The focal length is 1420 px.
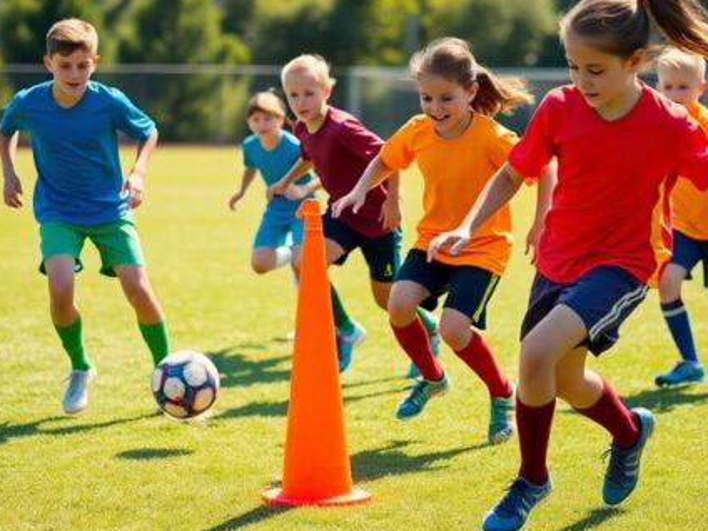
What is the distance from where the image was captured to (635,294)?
4.89m

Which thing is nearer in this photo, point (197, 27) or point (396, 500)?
point (396, 500)

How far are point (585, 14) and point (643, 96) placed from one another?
1.21 feet

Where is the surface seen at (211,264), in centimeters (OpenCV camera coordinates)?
(-138, -1, 1376)

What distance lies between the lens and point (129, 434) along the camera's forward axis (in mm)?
6350

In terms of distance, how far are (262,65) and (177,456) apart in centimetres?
5593

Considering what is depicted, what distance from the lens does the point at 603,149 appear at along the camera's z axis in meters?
4.83

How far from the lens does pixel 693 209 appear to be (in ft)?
25.9

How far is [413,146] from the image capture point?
6.23 metres

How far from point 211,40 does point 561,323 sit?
49653mm

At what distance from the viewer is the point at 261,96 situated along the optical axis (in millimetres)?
9940

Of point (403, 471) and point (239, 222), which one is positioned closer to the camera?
point (403, 471)

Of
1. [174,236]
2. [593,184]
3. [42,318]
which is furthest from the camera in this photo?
[174,236]

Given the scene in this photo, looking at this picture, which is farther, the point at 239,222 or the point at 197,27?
the point at 197,27

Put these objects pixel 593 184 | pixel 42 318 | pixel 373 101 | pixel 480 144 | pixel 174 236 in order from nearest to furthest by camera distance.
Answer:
pixel 593 184 → pixel 480 144 → pixel 42 318 → pixel 174 236 → pixel 373 101

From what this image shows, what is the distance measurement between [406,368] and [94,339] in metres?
2.17

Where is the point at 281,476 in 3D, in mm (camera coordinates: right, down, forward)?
(-286, 832, 5597)

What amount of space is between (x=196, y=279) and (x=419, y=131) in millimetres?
6550

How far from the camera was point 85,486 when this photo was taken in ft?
17.7

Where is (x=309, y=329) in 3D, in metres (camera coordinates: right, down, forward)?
(-0.17, 0.24, 5.35)

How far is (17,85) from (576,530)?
41.4 m

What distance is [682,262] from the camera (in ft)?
26.0

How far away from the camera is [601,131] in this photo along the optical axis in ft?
15.9
